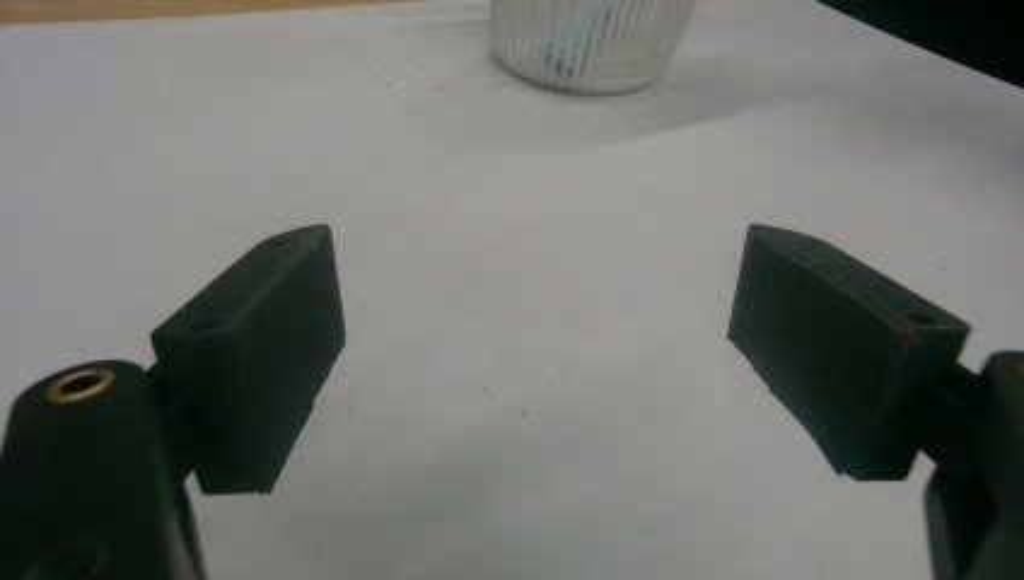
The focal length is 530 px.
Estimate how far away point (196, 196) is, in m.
0.213
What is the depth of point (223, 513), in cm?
13.3
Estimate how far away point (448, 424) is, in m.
0.160
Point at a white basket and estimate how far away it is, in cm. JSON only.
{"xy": [585, 44], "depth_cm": 30.4}
